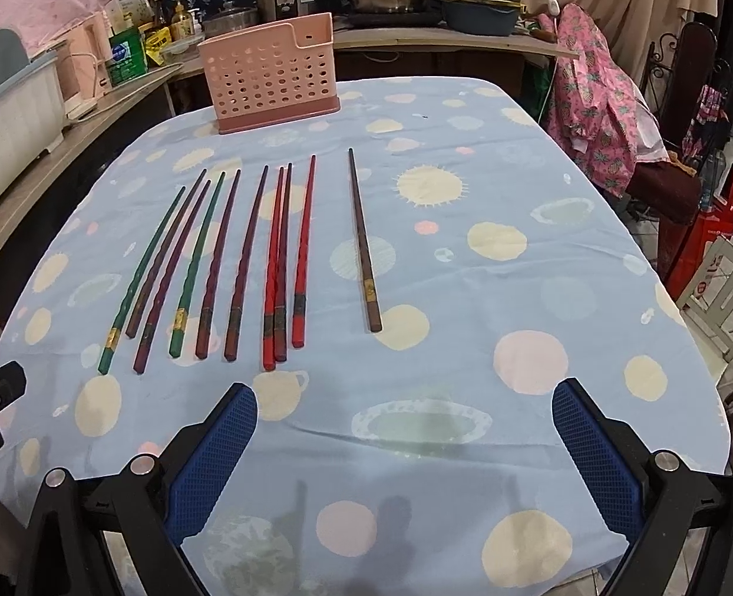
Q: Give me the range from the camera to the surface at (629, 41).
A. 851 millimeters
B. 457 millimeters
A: A.
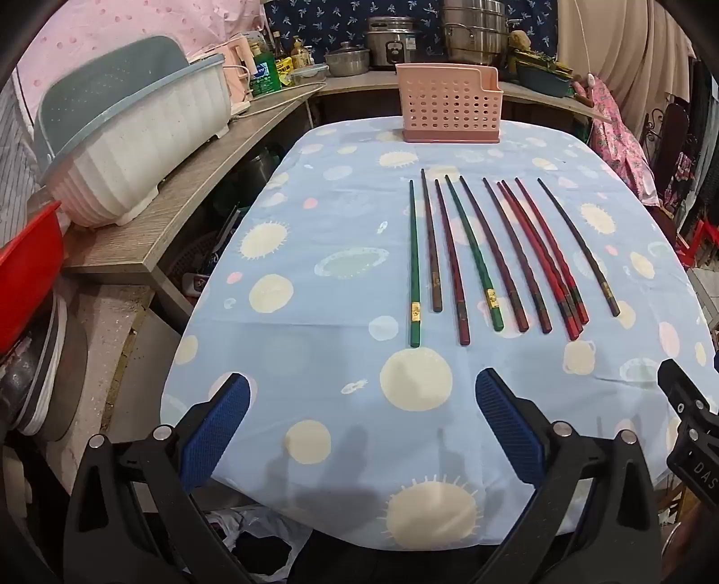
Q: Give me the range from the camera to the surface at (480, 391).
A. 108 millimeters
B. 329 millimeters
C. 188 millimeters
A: A.
